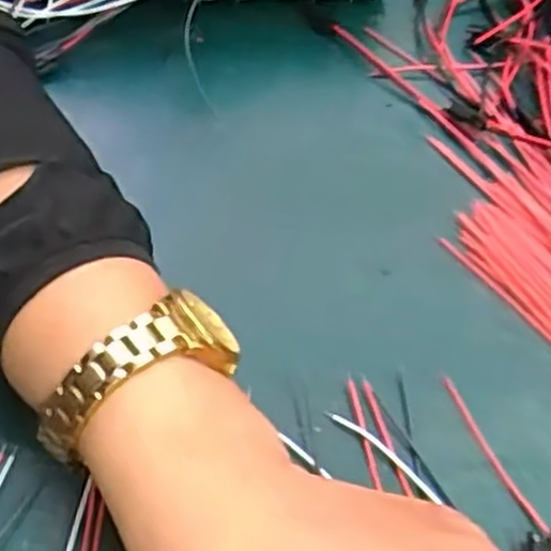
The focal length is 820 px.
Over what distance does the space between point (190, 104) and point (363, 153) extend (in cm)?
8.0

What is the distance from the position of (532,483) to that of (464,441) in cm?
2.3

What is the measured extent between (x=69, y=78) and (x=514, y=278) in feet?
0.674

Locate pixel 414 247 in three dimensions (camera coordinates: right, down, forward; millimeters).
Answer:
(52, -11, 310)

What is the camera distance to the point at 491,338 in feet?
0.950

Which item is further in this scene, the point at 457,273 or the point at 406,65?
the point at 406,65

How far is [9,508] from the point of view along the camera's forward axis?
249 mm

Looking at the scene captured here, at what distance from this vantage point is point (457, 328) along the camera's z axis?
291 mm

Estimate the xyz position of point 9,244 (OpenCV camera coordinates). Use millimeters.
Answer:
(-76, -9, 228)

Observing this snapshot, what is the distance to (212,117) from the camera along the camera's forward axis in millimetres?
354

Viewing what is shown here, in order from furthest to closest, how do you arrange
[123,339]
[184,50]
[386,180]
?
[184,50], [386,180], [123,339]

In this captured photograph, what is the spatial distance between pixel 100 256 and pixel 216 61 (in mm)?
163

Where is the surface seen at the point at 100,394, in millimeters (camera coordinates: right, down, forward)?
(-45, 30, 207)

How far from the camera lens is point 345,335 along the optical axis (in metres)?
0.288

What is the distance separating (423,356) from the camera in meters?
0.283

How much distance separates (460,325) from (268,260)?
7.3 cm

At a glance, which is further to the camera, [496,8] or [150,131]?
[496,8]

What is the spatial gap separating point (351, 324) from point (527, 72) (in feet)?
0.481

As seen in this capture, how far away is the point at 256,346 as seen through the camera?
0.286 metres

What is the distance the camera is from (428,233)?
0.313 meters

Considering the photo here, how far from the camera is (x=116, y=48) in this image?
36.6 cm

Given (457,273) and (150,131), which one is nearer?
(457,273)

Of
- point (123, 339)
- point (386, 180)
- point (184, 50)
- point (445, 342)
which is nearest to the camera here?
point (123, 339)
